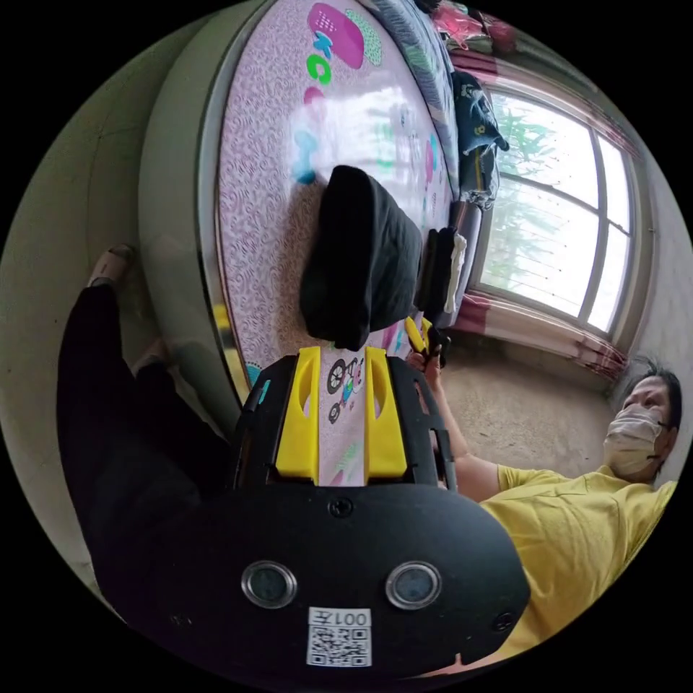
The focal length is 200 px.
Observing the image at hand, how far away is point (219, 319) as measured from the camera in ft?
0.456

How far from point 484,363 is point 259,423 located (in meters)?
2.148

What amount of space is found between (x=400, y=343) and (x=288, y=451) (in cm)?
67.7

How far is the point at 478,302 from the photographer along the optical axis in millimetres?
1601

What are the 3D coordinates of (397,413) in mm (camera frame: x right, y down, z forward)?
(20, 25, 82)

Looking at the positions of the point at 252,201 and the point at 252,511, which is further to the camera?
the point at 252,201

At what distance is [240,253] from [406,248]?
0.748 ft

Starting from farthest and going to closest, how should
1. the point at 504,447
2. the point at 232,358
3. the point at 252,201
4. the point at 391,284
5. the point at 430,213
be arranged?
the point at 504,447, the point at 430,213, the point at 391,284, the point at 232,358, the point at 252,201

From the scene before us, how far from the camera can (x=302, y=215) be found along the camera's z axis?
163mm

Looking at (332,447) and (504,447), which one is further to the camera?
(504,447)

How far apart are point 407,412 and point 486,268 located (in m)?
2.347

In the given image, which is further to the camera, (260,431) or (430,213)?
(430,213)

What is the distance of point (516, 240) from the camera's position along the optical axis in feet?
4.736

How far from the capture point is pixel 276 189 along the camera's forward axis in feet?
0.411

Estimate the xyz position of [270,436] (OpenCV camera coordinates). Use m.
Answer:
(-0.030, 0.032, 0.071)

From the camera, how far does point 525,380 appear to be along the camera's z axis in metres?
1.500

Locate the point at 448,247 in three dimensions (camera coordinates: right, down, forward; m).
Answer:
(0.364, -0.384, 0.636)

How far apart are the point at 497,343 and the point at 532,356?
0.451 meters

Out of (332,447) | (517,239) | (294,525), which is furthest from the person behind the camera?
(517,239)

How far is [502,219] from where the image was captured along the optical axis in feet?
4.630

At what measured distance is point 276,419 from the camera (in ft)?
0.253

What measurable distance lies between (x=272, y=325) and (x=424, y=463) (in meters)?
0.169

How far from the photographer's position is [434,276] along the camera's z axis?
710mm
